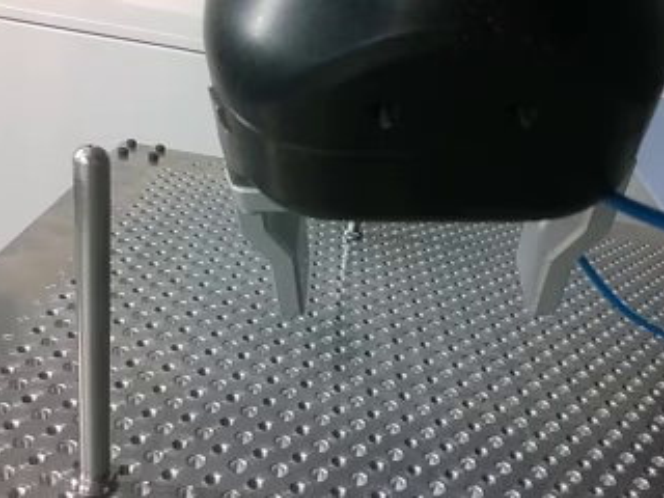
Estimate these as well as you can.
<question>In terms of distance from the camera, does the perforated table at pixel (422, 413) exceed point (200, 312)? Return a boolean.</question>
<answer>False</answer>
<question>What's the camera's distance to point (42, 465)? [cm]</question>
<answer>The distance between the lens and point (42, 465) is 29.4 cm.</answer>
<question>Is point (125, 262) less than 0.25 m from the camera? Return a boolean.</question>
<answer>False</answer>
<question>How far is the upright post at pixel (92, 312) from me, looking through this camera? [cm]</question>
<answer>In camera coordinates, the upright post at pixel (92, 312) has a depth of 24.5 cm.</answer>
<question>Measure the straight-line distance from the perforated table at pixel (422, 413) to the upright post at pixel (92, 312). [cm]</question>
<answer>As the crow flies, the perforated table at pixel (422, 413) to the upright post at pixel (92, 312) is 20.2 cm.</answer>
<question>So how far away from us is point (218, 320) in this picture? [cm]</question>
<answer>The distance from the camera to point (218, 320) is 42.3 cm.</answer>
